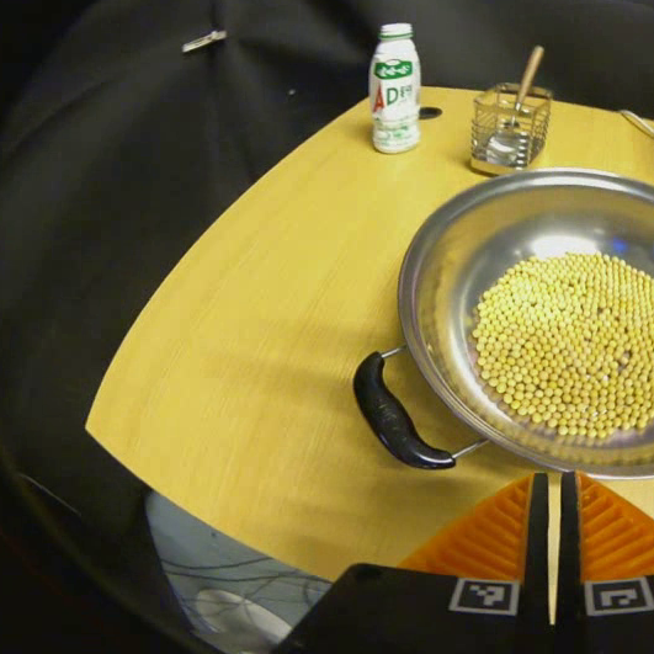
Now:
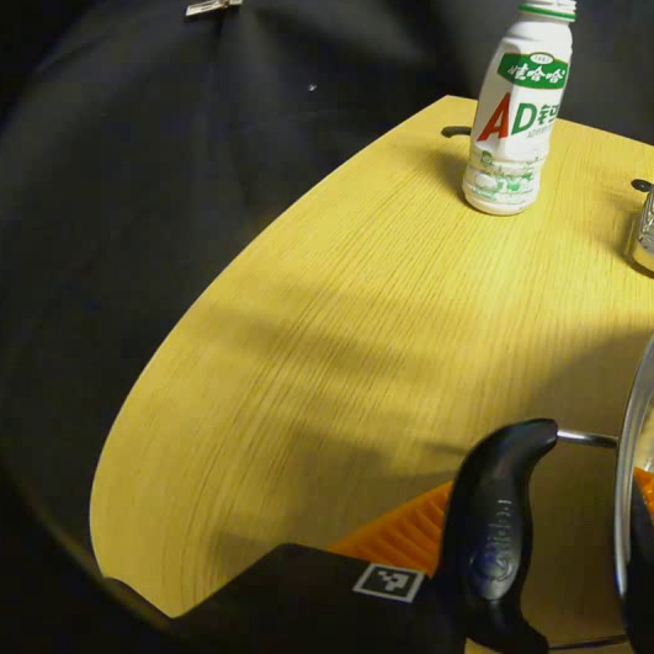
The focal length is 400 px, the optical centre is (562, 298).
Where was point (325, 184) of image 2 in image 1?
[297, 150]
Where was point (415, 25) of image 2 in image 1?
[358, 38]
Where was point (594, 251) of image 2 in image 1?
[449, 166]
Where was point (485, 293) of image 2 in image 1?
[372, 191]
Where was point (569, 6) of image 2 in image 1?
[405, 27]
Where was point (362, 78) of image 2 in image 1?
[327, 81]
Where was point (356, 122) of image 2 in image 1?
[327, 113]
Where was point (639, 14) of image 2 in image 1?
[522, 2]
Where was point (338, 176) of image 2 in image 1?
[305, 146]
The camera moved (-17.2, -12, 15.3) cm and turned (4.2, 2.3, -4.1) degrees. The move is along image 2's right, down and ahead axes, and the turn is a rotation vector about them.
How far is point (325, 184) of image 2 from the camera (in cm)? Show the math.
Match in image 1: (297, 150)
Lens distortion: too large to triangulate
Depth by eye ≈ 27.3 cm
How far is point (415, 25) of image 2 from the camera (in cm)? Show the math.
Match in image 1: (358, 38)
Lens distortion: too large to triangulate
Depth by eye ≈ 42.1 cm
